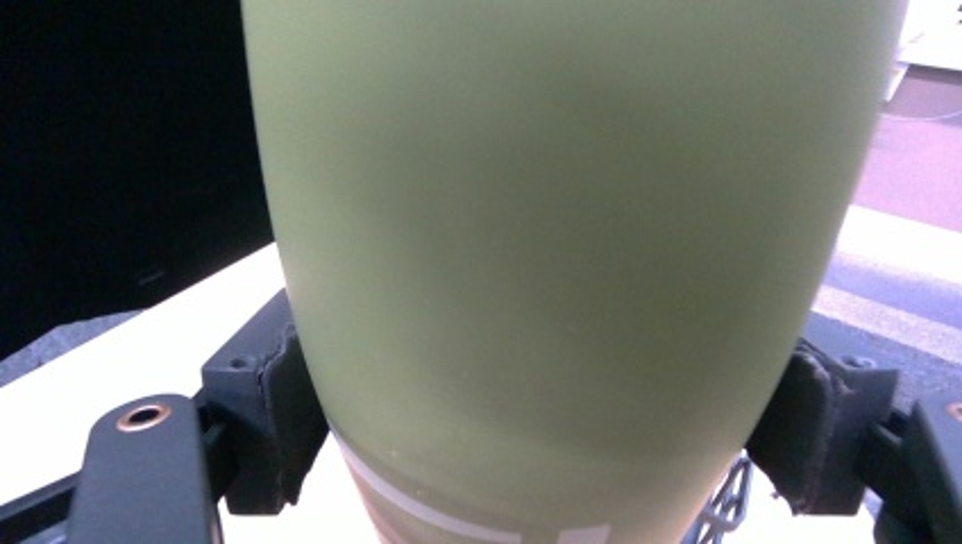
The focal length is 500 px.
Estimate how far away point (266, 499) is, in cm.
7.5
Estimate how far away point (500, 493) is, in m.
0.061
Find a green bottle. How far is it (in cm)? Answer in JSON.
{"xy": [568, 227], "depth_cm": 4.2}
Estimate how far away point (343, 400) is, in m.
0.063
